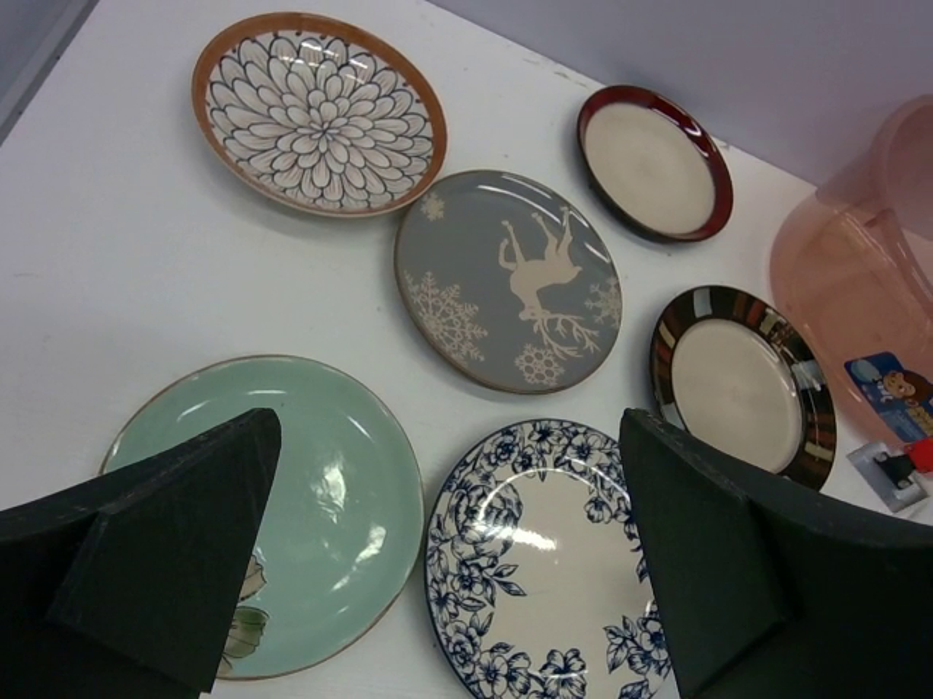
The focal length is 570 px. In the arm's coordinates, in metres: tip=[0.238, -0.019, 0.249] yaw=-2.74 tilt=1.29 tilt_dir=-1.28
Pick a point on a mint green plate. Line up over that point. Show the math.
Mint green plate: pixel (338, 542)
Spot straight below the gripper: (325, 519)
Offset right in the image ~ 0.010 m
Offset up in the image ~ -0.014 m
Image right, in the arm's axes = (cos(yaw), sin(yaw)) = (cos(-2.74), sin(-2.74)) = (-0.920, -0.391)
Image up, in the arm's axes = (-sin(yaw), cos(yaw)) = (0.391, -0.920)
Move = offset right * image right + offset up * image up = 0.010 * (-0.920, -0.391) + (-0.014) * (0.391, -0.920) = (-0.015, 0.009) m
Goal = tip + move = (0.238, -0.019) + (-0.015, 0.009) = (0.223, -0.010) m
Distance to move = sqrt((-0.015)**2 + 0.009**2) = 0.017 m
Lined up already (within 0.02 m)? 0.017 < 0.02, so yes
